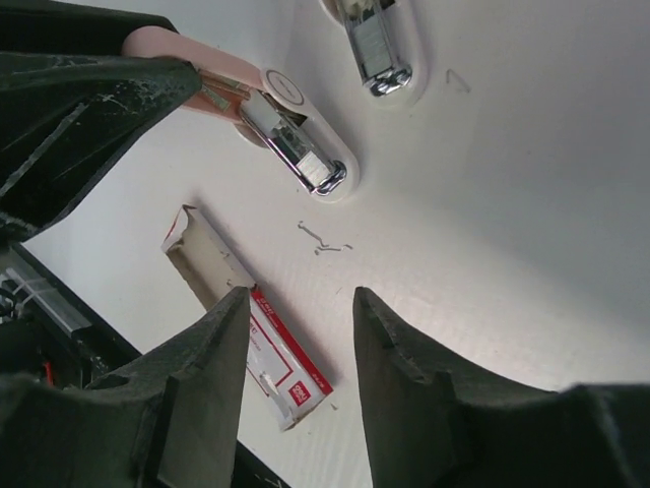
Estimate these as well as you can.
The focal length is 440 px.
Distance of the small stapler at (x=297, y=140) from camera < 340 millimeters?
Options: Yes | No
Answer: Yes
Which of point (x=52, y=206) or point (x=259, y=276) is the shorter distance from the camera?
Options: point (x=52, y=206) | point (x=259, y=276)
Answer: point (x=52, y=206)
Say the depth of point (x=47, y=325).
Options: 1046 millimeters | 1652 millimeters | 663 millimeters | 420 millimeters
Answer: 420 millimeters
